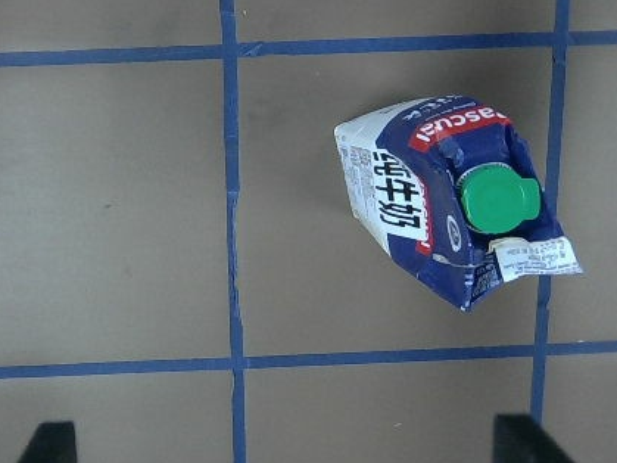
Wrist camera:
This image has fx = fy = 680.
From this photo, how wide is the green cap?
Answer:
3.5 cm
